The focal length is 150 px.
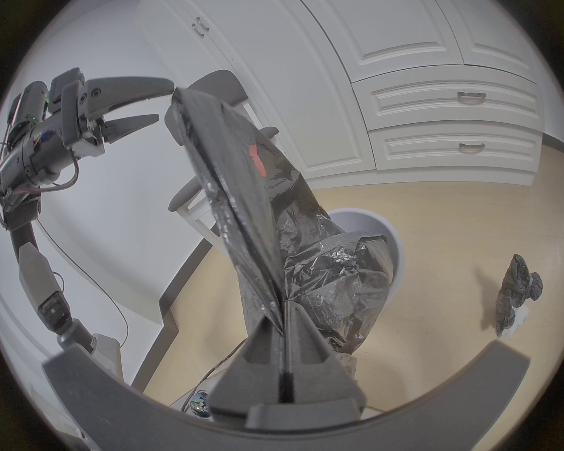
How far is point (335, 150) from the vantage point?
1.989 ft

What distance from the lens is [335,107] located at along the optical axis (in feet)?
1.510

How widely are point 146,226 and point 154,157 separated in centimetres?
41.7

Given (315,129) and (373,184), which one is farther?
(373,184)

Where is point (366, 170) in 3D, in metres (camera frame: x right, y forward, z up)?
(0.380, 0.608, 0.250)

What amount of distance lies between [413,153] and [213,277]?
3.660 ft

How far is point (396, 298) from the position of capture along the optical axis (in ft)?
1.045

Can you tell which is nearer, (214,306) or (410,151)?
(410,151)

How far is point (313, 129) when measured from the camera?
0.578 metres

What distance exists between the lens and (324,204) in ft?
2.422

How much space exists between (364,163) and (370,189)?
0.426ft

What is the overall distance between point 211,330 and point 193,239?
0.625 meters

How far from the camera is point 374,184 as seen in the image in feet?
2.109

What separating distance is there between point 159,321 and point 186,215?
2.149 ft

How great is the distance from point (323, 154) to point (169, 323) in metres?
1.187

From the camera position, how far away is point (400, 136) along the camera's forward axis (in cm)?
41.7

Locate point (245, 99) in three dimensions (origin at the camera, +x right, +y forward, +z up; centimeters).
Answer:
(-15.9, 54.2, 55.5)

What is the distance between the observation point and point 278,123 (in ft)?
2.057

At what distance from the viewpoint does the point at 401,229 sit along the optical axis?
0.435 metres

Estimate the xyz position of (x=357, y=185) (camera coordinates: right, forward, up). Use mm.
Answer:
(378, 702, 203)

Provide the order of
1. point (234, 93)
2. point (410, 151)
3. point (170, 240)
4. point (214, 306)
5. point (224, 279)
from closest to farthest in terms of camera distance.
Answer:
point (410, 151), point (234, 93), point (214, 306), point (224, 279), point (170, 240)

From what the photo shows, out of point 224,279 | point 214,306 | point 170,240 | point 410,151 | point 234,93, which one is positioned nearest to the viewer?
point 410,151

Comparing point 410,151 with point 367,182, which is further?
point 367,182
